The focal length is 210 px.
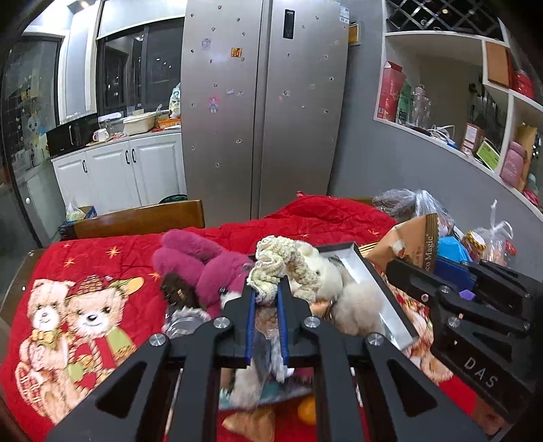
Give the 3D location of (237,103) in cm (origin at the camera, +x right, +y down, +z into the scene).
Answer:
(-14.5, -62.9, 91.6)

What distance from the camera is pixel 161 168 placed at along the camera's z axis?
1.388 metres

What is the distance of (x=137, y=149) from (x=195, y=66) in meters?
0.814

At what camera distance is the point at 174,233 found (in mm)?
287

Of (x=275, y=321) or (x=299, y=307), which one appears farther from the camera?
(x=275, y=321)

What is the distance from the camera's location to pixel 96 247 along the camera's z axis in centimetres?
33.8

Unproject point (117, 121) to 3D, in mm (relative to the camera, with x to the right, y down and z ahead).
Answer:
(-1269, -905, 1272)

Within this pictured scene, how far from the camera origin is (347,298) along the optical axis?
214mm

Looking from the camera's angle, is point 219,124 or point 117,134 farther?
point 117,134

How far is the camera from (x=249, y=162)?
112.9 centimetres

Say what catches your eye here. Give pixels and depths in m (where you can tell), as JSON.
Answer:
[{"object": "cream knitted scrunchie", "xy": [281, 269], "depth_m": 0.116}, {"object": "red bear-print cloth", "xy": [85, 272]}, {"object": "white plush toy", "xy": [332, 275], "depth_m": 0.228}, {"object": "magenta plush toy", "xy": [201, 262], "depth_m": 0.264}]

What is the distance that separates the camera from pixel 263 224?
1.453ft

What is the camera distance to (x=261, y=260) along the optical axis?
115mm

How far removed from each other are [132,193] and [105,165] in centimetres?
33.8

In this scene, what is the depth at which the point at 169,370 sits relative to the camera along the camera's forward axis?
0.060 meters

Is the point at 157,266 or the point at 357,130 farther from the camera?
the point at 357,130

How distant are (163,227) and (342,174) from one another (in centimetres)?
110.5

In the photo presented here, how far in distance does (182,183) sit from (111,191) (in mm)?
638
